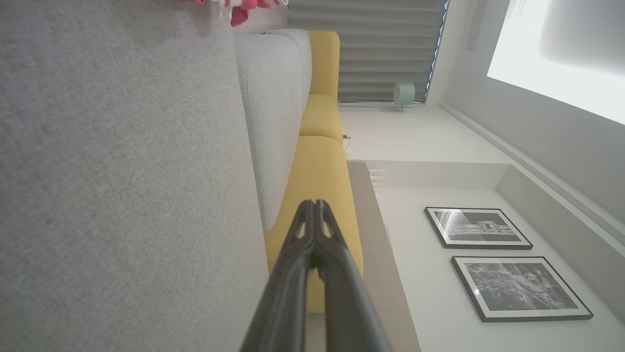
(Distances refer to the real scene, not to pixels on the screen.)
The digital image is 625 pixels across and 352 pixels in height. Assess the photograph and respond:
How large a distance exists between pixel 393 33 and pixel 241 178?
3.749 m

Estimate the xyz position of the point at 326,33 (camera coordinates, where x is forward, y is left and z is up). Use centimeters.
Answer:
(255.2, -15.6, 165.8)

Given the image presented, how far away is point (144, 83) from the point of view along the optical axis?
0.533ft

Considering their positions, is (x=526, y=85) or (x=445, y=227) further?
(x=526, y=85)

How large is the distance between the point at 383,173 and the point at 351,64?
6.977ft

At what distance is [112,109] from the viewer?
0.456 feet

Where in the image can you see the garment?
[241, 9]

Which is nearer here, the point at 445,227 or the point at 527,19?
the point at 445,227

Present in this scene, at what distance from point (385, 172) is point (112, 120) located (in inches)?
84.47

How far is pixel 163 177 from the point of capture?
0.185 m

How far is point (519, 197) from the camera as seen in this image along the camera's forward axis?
1939 millimetres

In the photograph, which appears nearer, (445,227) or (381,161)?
(445,227)

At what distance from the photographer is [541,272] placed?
4.602 ft

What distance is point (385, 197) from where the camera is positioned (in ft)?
6.865

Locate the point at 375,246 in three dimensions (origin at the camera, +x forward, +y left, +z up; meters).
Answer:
(1.277, -0.339, -0.318)

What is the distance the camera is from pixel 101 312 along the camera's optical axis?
137 mm

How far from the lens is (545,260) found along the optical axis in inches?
58.45

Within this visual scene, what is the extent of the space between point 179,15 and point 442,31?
4.009 m
